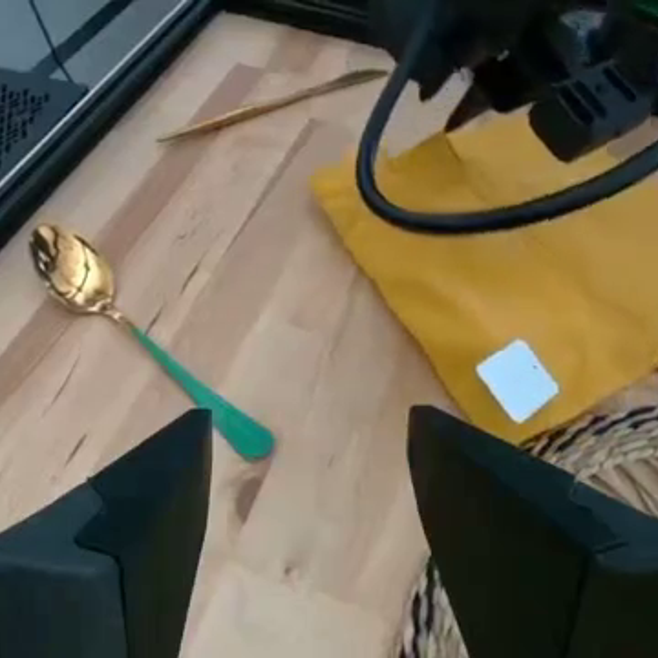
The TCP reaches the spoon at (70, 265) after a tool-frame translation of 128 mm left, 29 mm down and 259 mm forward.
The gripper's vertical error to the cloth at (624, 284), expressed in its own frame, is 43 mm down.
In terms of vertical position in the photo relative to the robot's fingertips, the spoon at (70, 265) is further up.
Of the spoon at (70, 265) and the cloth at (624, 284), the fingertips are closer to the spoon.
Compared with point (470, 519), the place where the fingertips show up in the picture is higher.
